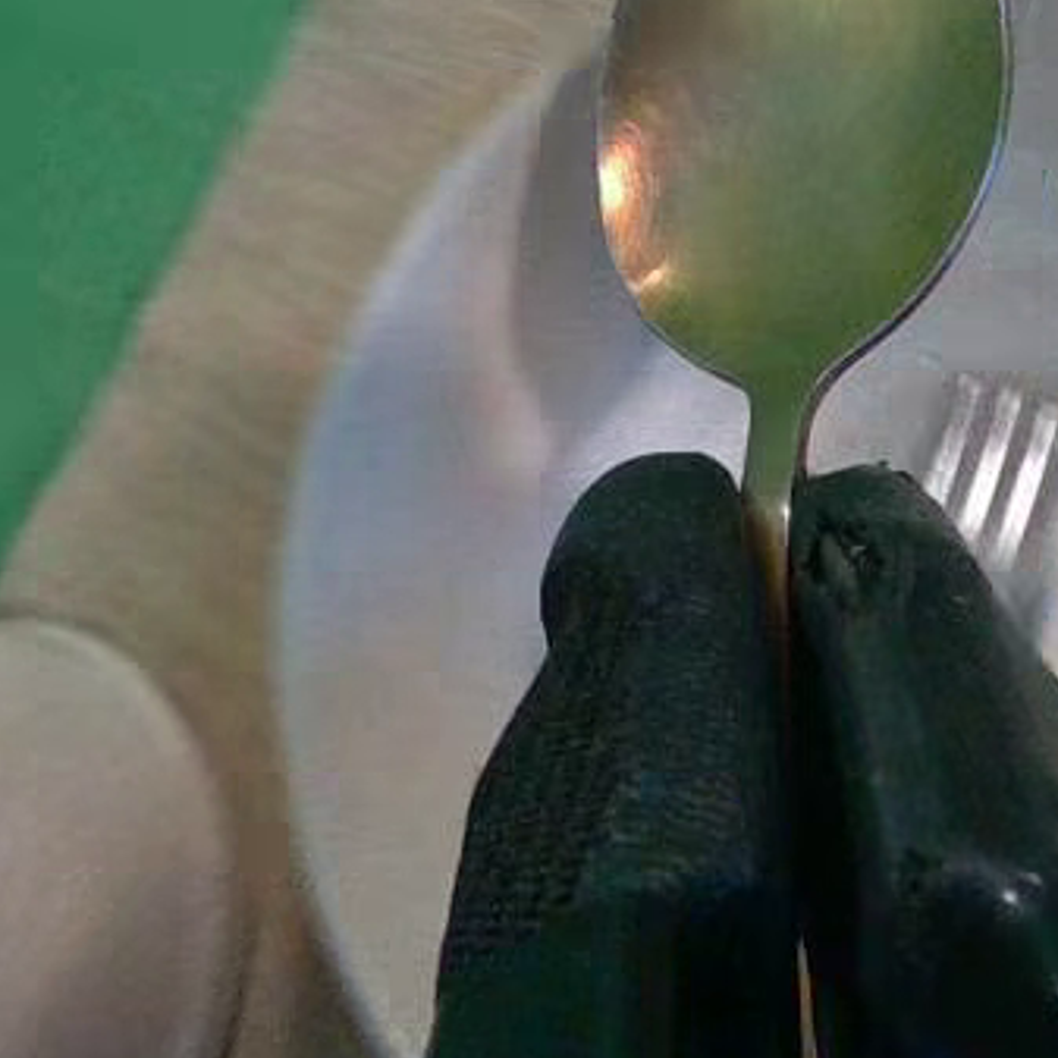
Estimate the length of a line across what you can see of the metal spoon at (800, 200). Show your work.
Actual size ≈ 3.5 cm
Opposite edges: (600, 122), (946, 257)
Size in the image = √((946 - 600)² + (257 - 122)²) = 371 px
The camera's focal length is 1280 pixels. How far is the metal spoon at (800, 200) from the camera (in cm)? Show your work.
Depth = focal length · actual size / size in the image = 1280 · 3.5 / 371 = 12.1 cm
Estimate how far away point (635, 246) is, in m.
0.119
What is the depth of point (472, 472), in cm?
17.5
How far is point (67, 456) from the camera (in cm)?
26.7
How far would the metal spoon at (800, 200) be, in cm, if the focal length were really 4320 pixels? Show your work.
Depth = focal length · actual size / size in the image = 4320 · 3.5 / 371 = 40.8 cm
